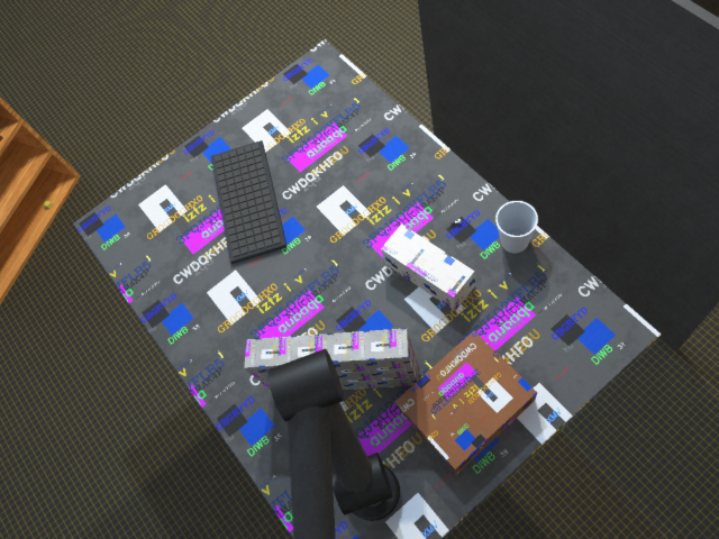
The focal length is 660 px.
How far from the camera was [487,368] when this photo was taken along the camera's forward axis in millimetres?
1239

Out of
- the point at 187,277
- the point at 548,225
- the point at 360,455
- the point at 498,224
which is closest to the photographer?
the point at 360,455

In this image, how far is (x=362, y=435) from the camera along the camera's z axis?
1.29 meters

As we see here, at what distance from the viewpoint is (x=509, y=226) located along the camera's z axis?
4.594ft

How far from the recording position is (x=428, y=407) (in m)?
1.23

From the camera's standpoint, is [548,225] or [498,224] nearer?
[498,224]

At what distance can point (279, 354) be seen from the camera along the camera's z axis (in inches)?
46.76

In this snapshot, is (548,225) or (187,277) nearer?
(187,277)

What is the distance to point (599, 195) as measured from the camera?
1767 millimetres

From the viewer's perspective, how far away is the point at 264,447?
4.320ft

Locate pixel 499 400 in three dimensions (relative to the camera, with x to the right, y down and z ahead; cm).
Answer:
(25.7, 24.0, 121.1)

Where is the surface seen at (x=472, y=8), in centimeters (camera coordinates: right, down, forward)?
(28.6, -66.1, 167.2)

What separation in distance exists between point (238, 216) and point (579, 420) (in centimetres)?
118.8

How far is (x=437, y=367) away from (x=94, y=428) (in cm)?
146.3

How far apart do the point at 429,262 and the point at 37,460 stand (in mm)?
1631

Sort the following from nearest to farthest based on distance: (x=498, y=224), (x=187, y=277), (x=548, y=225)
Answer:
(x=498, y=224) < (x=187, y=277) < (x=548, y=225)

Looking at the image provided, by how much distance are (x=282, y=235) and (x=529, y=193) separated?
0.96 meters

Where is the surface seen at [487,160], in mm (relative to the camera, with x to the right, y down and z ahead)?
(428, -367, 2213)

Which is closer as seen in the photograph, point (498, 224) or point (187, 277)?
point (498, 224)

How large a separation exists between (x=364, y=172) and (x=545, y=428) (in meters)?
0.69

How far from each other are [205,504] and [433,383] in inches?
45.33

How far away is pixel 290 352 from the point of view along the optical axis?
1186mm

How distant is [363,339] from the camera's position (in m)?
1.17
